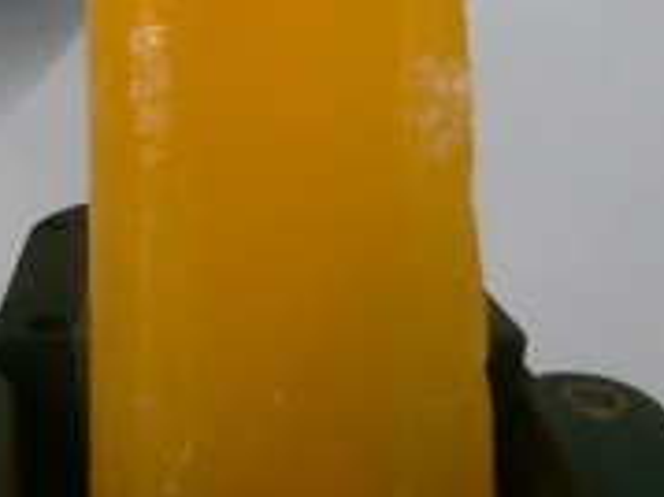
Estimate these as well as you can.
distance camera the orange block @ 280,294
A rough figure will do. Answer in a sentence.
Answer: It's about 0.07 metres away.
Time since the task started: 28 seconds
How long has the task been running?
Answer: The task has been running for 28 seconds.
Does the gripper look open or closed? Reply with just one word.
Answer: Unclear
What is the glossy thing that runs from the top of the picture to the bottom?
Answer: It looks like a smooth orange-yellow bar or block.
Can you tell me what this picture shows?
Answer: A close-up of a shiny orange-yellow bar in front of dark gripper parts, with a plain pale surface behind.
